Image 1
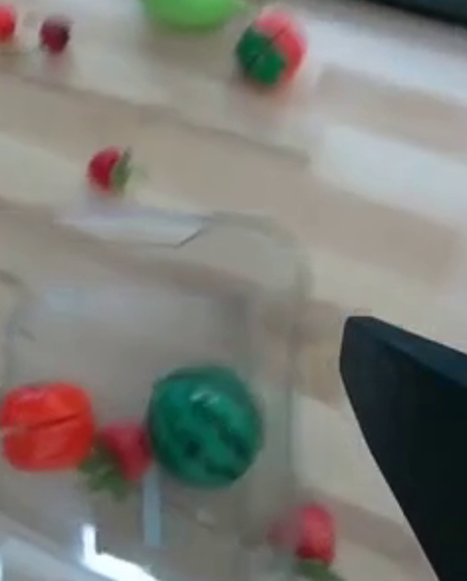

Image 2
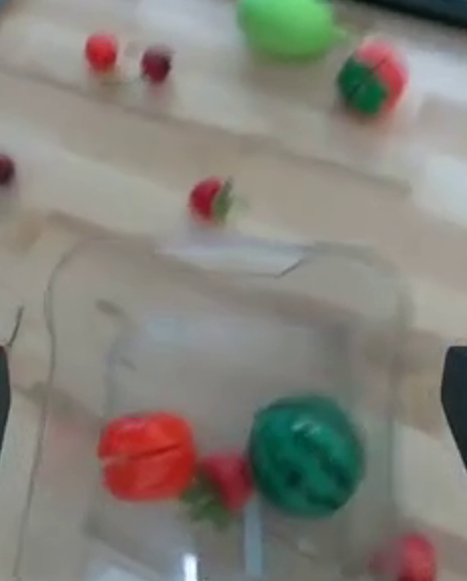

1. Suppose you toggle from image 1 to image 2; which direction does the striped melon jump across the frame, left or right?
right
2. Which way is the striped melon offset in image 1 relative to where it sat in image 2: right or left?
left
